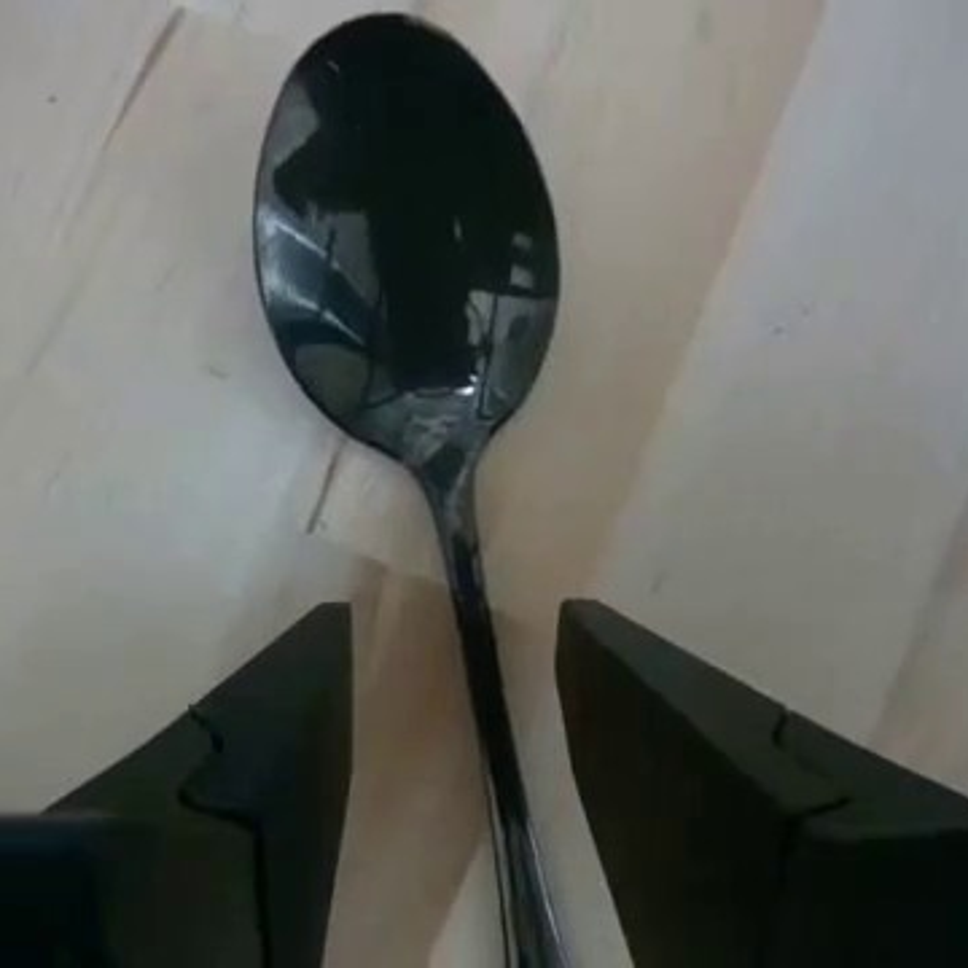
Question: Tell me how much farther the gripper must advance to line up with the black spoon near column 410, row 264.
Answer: 15 mm.

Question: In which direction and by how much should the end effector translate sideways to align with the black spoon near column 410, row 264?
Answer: Left: 7 mm.

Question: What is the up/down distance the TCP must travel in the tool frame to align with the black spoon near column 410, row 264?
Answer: Up: 45 mm.

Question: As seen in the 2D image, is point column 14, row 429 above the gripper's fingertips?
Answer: Yes.

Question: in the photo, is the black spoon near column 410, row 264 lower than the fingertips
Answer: No.

